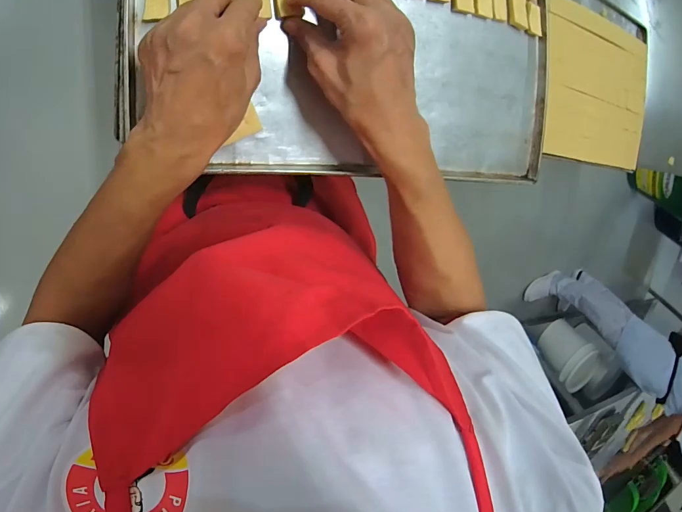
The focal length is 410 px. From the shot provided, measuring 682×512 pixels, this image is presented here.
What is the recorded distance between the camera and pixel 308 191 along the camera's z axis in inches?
19.10

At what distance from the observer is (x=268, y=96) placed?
0.328m

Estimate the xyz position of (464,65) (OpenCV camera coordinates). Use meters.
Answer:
(0.140, -0.190, 0.376)

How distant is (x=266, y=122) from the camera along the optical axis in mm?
338

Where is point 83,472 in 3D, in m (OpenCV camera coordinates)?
(-0.123, 0.115, 0.154)

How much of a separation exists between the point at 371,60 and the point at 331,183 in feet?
1.110

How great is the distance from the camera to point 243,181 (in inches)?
18.44

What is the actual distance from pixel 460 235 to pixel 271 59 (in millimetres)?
231

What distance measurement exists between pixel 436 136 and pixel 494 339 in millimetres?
202

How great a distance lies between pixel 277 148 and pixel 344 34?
0.430 ft

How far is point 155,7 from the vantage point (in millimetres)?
255

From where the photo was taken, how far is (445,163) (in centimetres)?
40.9

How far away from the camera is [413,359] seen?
220 millimetres

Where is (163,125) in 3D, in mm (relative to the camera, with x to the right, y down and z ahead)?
(-118, -90, 247)

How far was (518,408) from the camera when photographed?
266 millimetres

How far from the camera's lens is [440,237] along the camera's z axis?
1.155 ft
